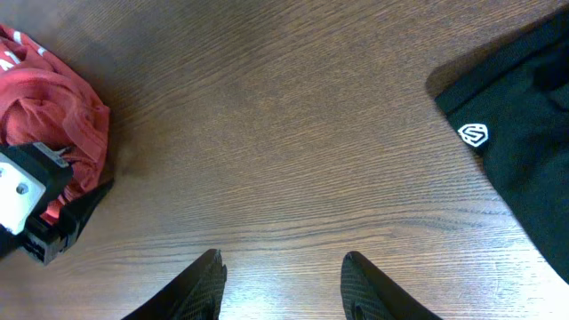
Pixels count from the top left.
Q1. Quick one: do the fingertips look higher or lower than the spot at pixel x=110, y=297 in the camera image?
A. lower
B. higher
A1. B. higher

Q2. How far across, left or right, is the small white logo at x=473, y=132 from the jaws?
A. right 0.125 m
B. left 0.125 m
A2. A. right 0.125 m

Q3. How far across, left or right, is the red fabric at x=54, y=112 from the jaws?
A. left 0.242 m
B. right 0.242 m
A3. A. left 0.242 m

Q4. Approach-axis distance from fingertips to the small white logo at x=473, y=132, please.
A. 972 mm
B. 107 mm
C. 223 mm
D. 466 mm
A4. B. 107 mm

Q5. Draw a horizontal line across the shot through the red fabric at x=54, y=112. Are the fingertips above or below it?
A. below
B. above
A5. A. below

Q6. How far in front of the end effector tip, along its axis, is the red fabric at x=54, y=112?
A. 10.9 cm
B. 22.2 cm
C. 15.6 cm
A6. B. 22.2 cm

